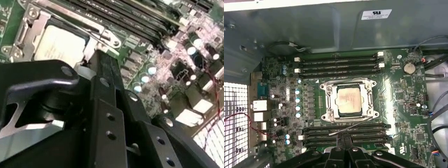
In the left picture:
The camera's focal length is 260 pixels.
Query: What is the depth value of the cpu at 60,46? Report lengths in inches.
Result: 9.3 inches.
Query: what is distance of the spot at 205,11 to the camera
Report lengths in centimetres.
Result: 22.3 centimetres.
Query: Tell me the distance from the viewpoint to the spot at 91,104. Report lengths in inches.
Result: 3.8 inches.
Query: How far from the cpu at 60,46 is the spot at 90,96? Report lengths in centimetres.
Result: 14.1 centimetres.
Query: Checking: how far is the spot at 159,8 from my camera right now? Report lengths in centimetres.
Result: 22.3 centimetres.
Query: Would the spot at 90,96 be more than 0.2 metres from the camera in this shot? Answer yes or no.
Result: No.
